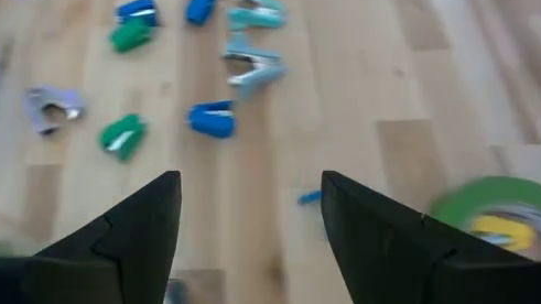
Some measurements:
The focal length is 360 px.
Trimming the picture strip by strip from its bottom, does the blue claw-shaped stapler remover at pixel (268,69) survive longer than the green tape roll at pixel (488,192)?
yes
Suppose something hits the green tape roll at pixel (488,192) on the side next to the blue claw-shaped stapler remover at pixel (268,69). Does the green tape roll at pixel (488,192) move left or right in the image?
right
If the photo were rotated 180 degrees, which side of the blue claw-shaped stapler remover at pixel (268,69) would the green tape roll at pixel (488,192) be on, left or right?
left
